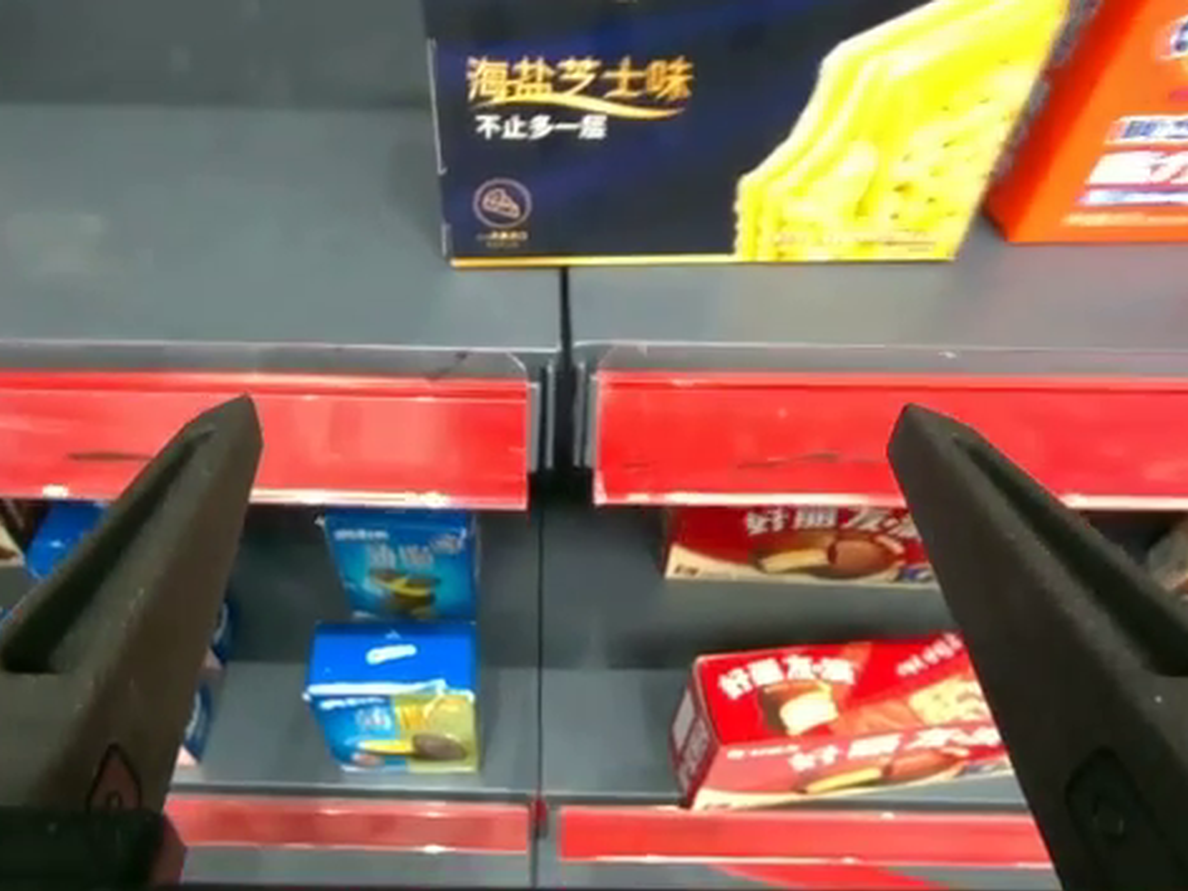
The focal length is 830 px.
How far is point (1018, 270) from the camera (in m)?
0.261
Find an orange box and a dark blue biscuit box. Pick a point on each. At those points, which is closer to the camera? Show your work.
Orange box: pixel (1176, 139), depth ≈ 24.1 cm
Dark blue biscuit box: pixel (388, 693), depth ≈ 47.5 cm
Compare the depths: 24.1 < 47.5
Answer: orange box
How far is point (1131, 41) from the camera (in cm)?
22.1
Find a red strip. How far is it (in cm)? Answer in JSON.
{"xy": [773, 436], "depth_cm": 24.3}
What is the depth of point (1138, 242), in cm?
26.7
